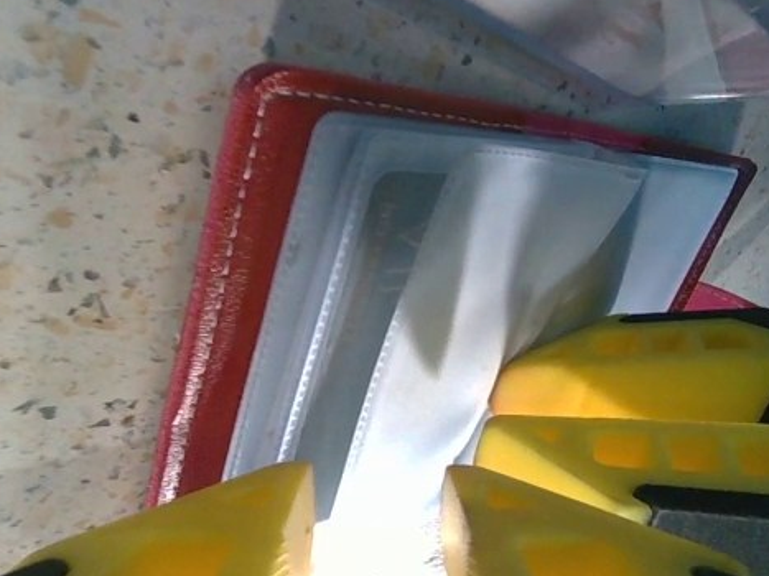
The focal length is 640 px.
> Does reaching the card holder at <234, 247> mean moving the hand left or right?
Left.
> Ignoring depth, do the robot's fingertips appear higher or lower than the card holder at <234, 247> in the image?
Lower.
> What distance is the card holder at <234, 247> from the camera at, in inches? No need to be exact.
4 in.
